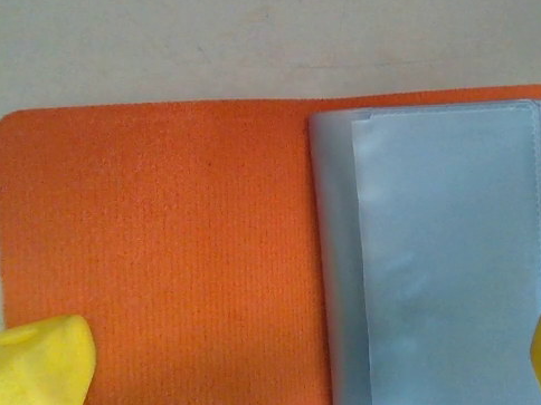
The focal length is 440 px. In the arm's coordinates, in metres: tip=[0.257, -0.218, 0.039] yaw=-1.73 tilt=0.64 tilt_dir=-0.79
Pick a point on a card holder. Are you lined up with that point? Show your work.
Card holder: pixel (440, 195)
Going straight down, the gripper lands at: (277, 312)
Gap right in the picture: about 0.042 m
Gap up in the picture: about 0.030 m
Picture right, in the arm's axes = (cos(yaw), sin(yaw)) = (cos(-1.73), sin(-1.73)) = (-0.159, -0.987)
Picture up, in the arm's axes = (-sin(yaw), cos(yaw)) = (0.987, -0.159)
Move = gap right * picture right + gap up * picture up = 0.042 * (-0.159, -0.987) + 0.030 * (0.987, -0.159) = (0.023, -0.046) m
Goal = tip + move = (0.257, -0.218) + (0.023, -0.046) = (0.280, -0.264) m
Distance to move = sqrt(0.023^2 + (-0.046)^2) = 0.051 m
Lined up (within 0.02 m)? 0.051 >= 0.02, so no
